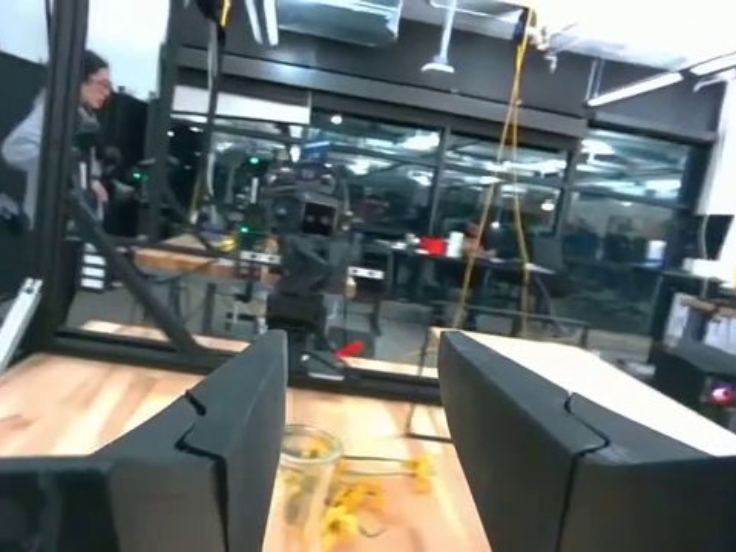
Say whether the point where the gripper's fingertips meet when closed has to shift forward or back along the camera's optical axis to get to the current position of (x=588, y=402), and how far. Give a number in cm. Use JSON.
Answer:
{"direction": "back", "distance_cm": 3.7}

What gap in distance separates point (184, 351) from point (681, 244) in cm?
439.9

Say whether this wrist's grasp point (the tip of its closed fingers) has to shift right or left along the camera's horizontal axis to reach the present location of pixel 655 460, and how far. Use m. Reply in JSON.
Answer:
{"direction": "right", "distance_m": 0.027}

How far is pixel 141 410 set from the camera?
23.08 inches

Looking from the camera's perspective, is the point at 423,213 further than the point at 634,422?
Yes

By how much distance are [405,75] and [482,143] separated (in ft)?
3.18

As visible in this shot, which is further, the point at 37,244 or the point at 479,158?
the point at 479,158

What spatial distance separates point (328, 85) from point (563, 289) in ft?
9.42

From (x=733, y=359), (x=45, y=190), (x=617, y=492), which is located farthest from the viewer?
(x=733, y=359)

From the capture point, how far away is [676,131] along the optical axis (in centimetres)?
486.2

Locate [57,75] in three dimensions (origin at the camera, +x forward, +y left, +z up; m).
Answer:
(0.636, 0.422, 0.272)

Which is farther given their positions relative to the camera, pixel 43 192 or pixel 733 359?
pixel 733 359

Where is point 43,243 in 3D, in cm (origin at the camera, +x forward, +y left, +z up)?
(67.0, 46.3, 4.7)

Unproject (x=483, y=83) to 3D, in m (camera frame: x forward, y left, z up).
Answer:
(4.805, -1.087, 1.830)

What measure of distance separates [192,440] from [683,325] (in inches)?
169.12

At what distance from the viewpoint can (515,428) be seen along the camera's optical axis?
7.3cm

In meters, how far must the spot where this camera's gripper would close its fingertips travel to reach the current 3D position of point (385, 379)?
0.70

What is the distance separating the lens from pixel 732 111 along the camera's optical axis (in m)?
4.82

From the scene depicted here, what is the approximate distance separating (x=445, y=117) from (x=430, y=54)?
1.973 ft

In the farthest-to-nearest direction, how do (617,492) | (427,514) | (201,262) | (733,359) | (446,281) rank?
1. (446,281)
2. (733,359)
3. (201,262)
4. (427,514)
5. (617,492)

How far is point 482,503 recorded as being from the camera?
0.284ft

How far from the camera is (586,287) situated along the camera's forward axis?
4787 mm

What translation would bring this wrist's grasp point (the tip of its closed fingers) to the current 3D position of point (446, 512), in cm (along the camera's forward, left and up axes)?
(38.9, -7.5, -21.6)

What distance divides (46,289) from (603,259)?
4.95 m

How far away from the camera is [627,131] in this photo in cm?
488.2

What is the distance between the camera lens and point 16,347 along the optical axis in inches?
25.28

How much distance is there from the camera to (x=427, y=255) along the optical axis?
172.64 inches
